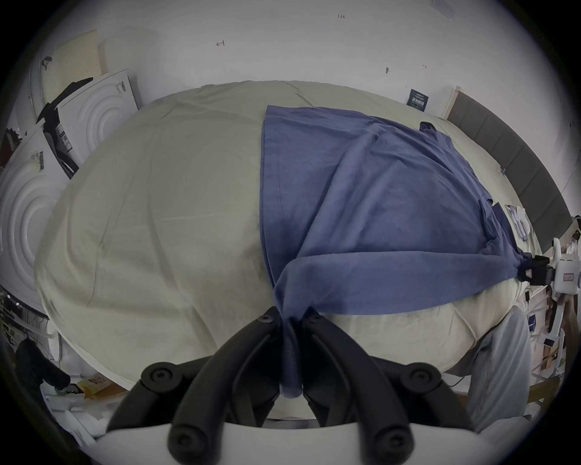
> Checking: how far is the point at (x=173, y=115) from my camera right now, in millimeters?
Estimated at 355 mm.
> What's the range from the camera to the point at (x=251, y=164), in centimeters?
Approximately 22.4 cm.
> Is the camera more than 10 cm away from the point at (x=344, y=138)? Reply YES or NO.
YES.
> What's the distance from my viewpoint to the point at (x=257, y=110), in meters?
Around 0.340 m.
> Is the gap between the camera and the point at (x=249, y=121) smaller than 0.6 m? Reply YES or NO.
YES.
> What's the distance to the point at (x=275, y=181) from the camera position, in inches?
8.1 in from the camera.
